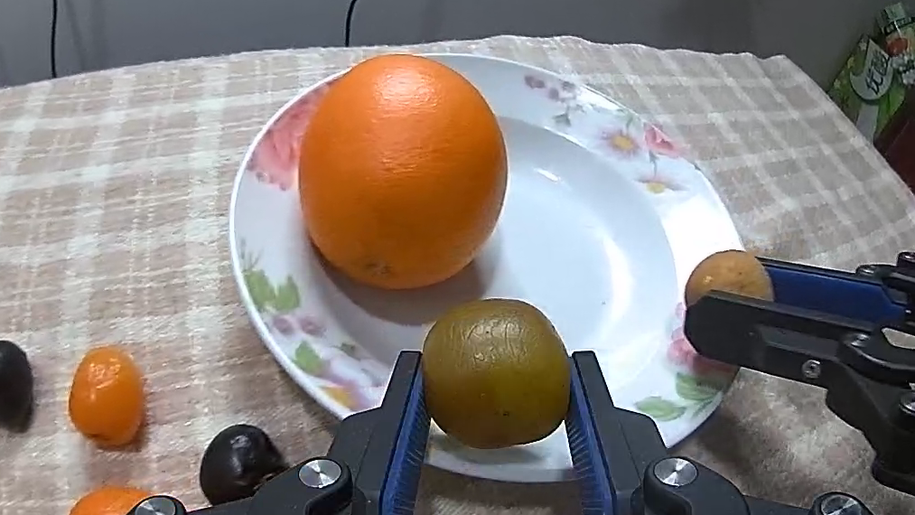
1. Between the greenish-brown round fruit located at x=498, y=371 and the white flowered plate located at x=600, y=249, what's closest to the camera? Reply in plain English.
the greenish-brown round fruit
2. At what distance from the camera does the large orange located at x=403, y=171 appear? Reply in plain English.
Approximately 0.143 m.
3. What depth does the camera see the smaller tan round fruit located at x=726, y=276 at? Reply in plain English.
About 0.148 m.
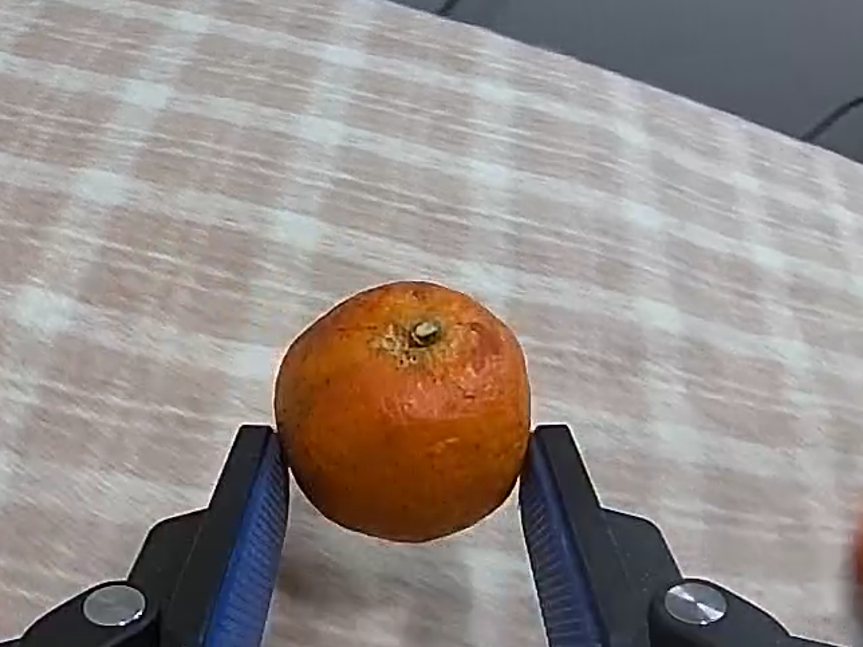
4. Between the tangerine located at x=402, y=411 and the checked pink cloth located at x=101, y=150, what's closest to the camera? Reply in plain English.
the tangerine
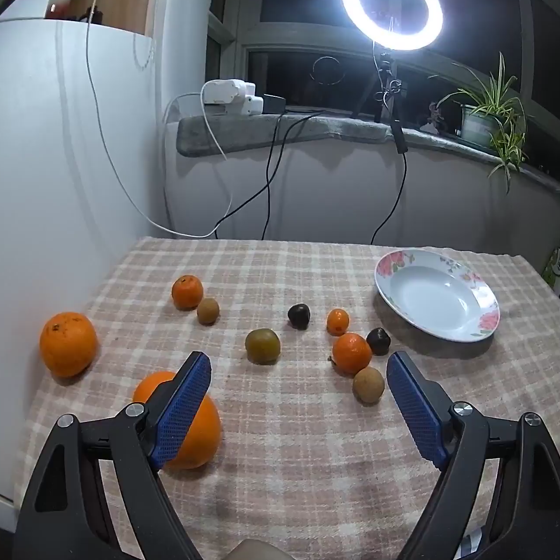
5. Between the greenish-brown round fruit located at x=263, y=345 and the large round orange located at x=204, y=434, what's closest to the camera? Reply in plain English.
the large round orange
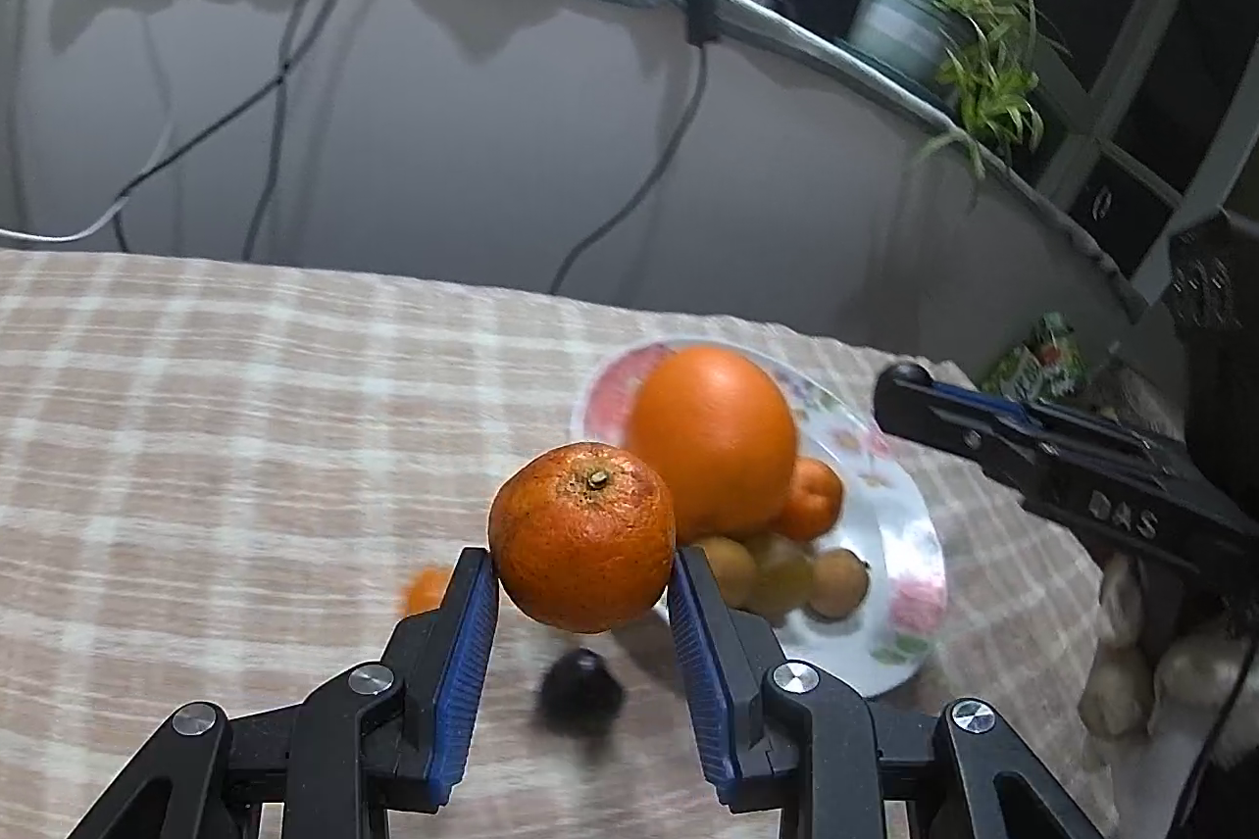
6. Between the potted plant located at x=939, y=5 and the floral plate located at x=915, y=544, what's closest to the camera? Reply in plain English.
the floral plate
